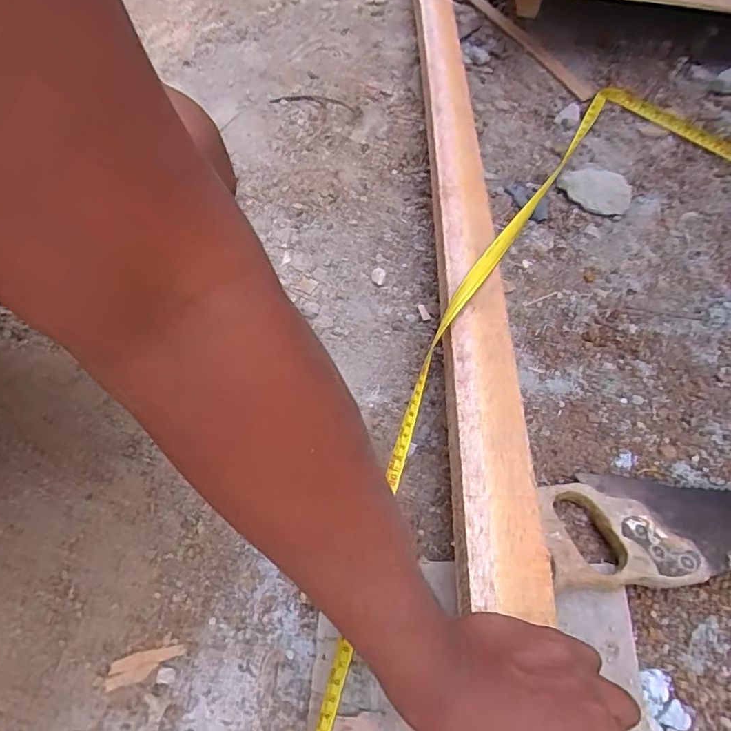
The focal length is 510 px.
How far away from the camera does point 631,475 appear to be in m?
0.478

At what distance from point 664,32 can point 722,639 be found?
87.4 cm

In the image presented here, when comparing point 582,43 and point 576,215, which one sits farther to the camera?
point 582,43

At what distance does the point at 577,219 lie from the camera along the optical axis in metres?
0.674

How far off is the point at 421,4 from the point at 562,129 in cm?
35.9

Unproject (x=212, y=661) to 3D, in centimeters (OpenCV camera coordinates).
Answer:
(-11.7, 22.6, 38.9)

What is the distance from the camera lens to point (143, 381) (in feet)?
0.550

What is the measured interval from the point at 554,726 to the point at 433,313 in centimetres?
40.6

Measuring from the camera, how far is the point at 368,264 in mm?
624

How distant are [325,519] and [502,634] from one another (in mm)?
167

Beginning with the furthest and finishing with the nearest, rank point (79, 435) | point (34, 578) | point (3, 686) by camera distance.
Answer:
point (79, 435) > point (34, 578) > point (3, 686)

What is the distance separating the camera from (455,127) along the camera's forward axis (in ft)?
2.174

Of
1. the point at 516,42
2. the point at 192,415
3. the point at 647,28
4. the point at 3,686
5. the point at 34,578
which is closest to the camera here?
the point at 192,415

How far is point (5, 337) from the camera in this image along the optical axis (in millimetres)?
567

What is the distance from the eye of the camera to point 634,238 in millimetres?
657

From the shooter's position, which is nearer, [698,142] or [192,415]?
[192,415]

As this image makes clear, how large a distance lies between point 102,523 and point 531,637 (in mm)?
362

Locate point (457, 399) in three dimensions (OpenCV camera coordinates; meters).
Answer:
(0.077, 0.028, 0.422)

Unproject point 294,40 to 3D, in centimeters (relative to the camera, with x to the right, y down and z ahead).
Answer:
(-13.0, -59.7, 93.5)

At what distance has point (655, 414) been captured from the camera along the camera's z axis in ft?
1.677

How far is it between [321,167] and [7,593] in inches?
23.86

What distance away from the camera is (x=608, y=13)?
0.773 m

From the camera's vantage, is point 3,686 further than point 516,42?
No
